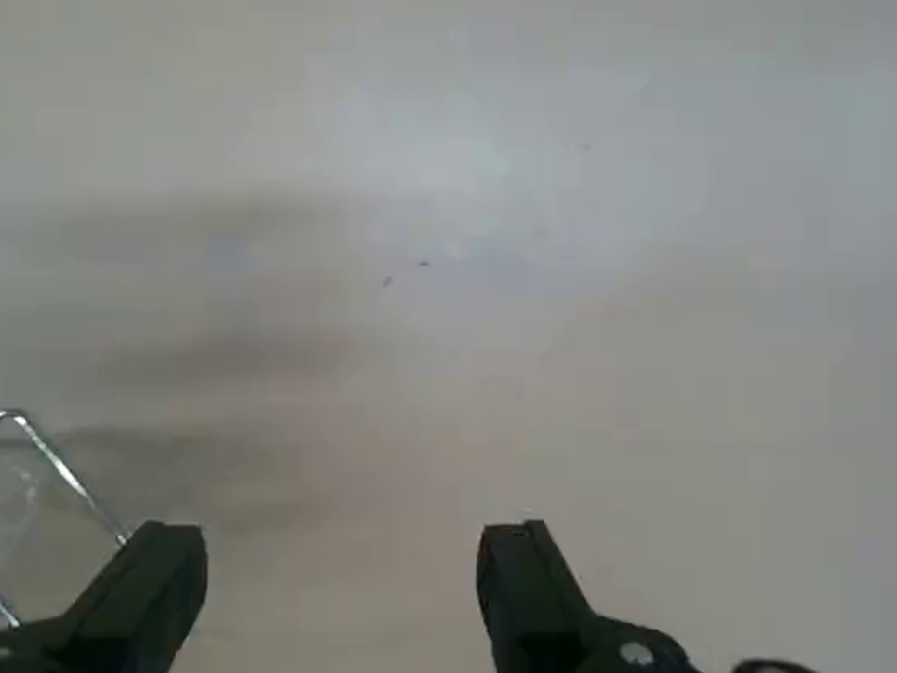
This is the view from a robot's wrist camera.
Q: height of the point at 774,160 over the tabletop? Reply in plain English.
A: Its height is 0.0 centimeters.
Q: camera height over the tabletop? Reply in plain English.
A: The camera is at 50.0 centimeters.
